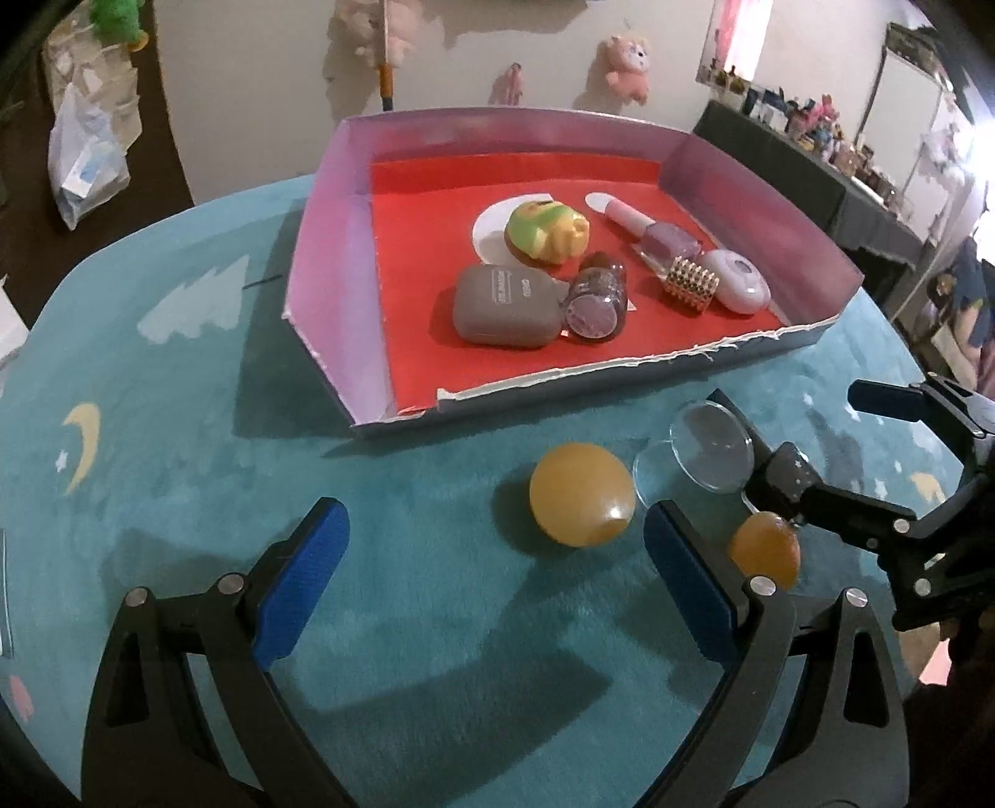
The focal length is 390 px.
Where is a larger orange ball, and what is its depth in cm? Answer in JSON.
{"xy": [582, 496], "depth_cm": 12.4}
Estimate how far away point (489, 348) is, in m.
0.17
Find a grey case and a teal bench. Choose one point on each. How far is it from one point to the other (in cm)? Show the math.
Grey case: at (504, 305), depth ≈ 16.3 cm
Teal bench: at (187, 436), depth ≈ 13.8 cm
Gap across the image ≈ 16.0 cm
Depth gap = 16.3 - 13.8 = 2.5 cm
Straight-line distance = sqrt(gap across the image^2 + depth gap^2) = sqrt(16.0^2 + 2.5^2) = 16.2 cm
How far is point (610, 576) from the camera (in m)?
0.12
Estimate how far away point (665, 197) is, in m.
0.29
